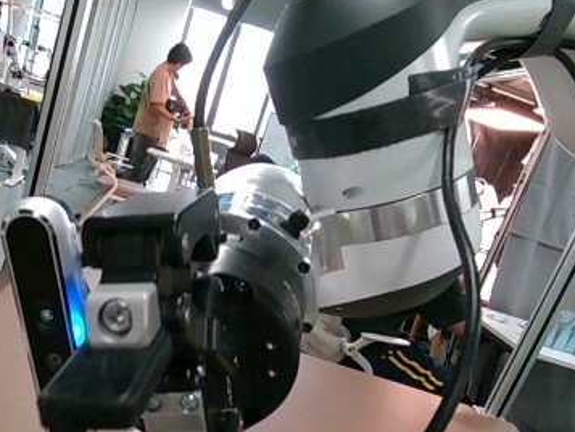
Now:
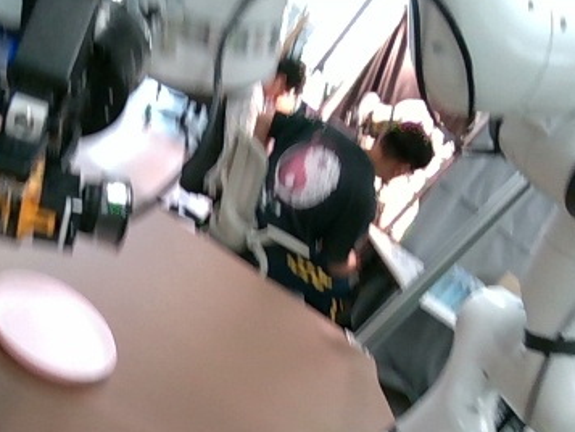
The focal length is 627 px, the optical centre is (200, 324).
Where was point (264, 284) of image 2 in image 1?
[372, 380]
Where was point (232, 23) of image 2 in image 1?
moved
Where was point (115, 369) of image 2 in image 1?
out of view
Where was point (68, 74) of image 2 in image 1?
moved
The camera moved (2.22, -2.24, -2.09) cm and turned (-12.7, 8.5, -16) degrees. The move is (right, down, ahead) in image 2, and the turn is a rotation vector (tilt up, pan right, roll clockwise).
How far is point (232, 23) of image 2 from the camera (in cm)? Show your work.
Same point in image 1: it moved, so can't triangulate
Depth ≈ 46.4 cm
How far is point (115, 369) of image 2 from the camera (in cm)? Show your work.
Same point in image 1: out of view, so can't triangulate
Depth ≈ 89.6 cm
